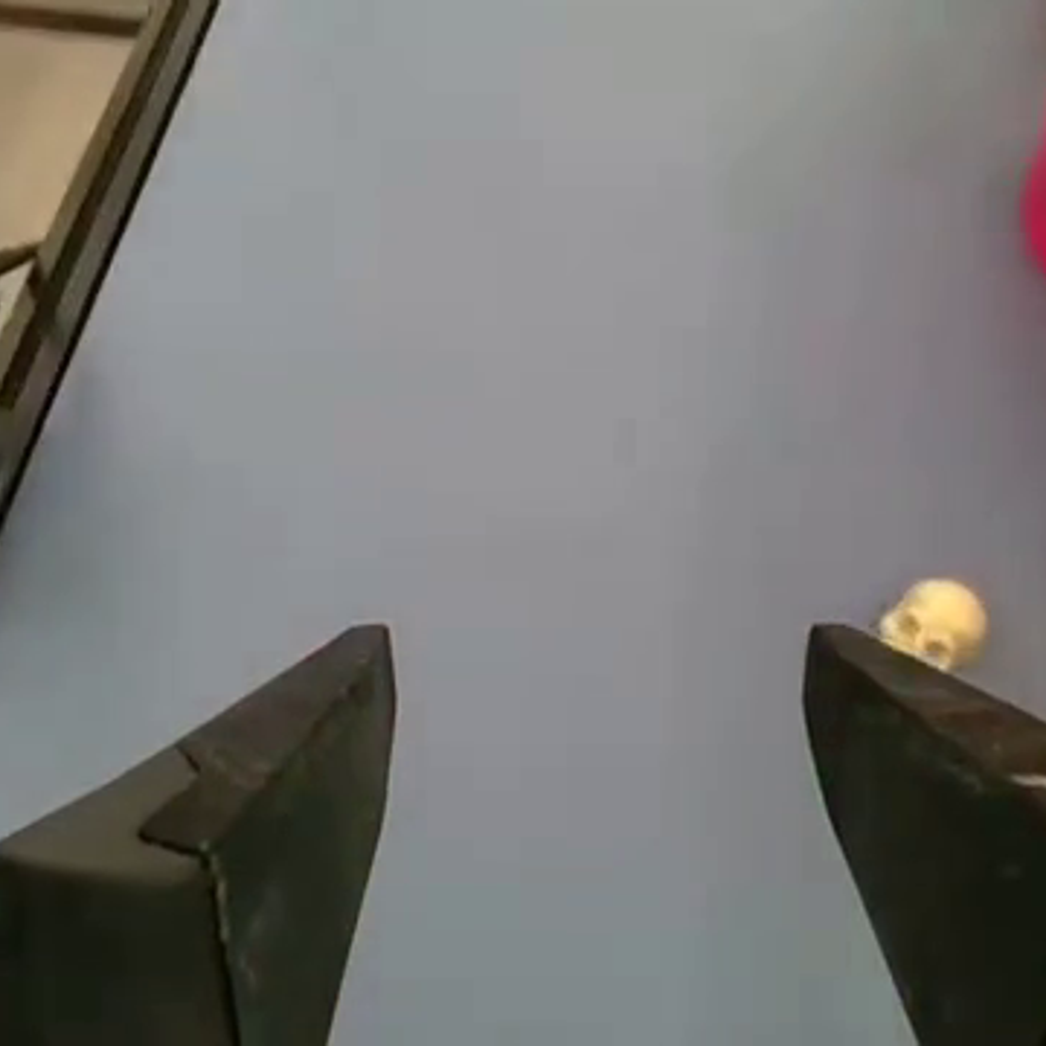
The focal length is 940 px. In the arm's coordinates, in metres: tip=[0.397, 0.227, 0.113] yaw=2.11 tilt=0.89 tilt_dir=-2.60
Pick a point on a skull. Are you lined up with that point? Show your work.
Skull: pixel (934, 617)
Where the gripper would land, going straight down: (570, 871)
Gap right in the image ≈ 0.085 m
Gap up in the image ≈ 0.054 m
Image right, in the arm's axes = (cos(yaw), sin(yaw)) = (cos(2.11), sin(2.11)) = (-0.513, 0.858)
Image up, in the arm's axes = (-sin(yaw), cos(yaw)) = (-0.858, -0.513)
Move = gap right × image right + gap up × image up = 0.085 × (-0.513, 0.858) + 0.054 × (-0.858, -0.513) = (-0.090, 0.045) m
Goal = tip + move = (0.397, 0.227) + (-0.090, 0.045) = (0.307, 0.272) m
Distance to move = √((-0.090)² + 0.045²) = 0.101 m
Lined up (within 0.02 m)? 0.101 ≥ 0.02, so no
